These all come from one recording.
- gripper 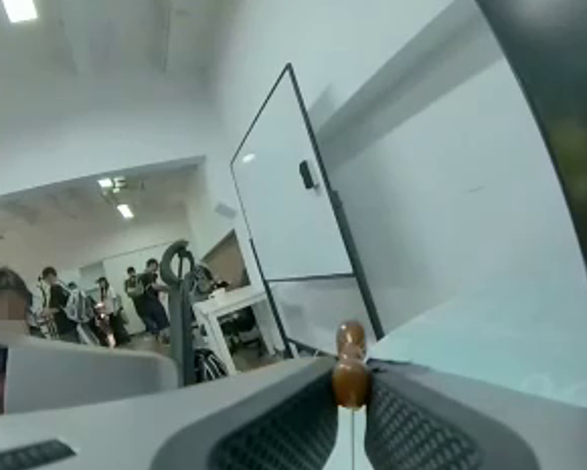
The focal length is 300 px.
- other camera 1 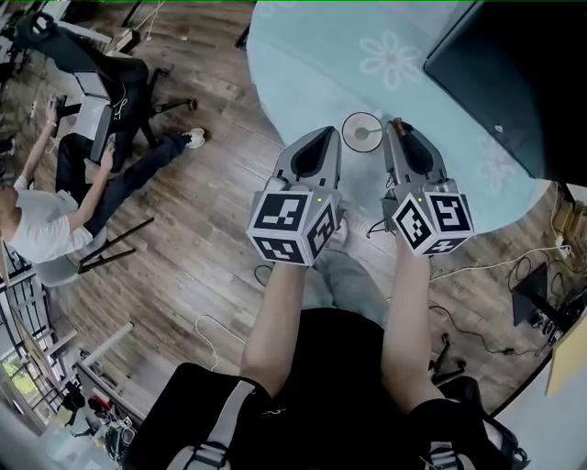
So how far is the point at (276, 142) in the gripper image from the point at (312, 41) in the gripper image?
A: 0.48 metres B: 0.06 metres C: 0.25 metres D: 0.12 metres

A

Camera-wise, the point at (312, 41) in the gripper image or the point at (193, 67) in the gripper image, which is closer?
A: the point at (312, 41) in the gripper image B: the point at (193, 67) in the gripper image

A

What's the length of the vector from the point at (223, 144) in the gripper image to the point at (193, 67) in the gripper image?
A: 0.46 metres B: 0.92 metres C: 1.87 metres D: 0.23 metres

B

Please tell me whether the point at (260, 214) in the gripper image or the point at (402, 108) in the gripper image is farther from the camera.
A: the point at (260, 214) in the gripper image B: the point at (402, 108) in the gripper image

A

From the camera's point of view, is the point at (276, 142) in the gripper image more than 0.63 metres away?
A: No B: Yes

B

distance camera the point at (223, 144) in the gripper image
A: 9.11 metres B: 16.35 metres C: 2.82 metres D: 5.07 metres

C

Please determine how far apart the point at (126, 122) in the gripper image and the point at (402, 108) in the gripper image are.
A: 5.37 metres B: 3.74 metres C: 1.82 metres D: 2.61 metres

D

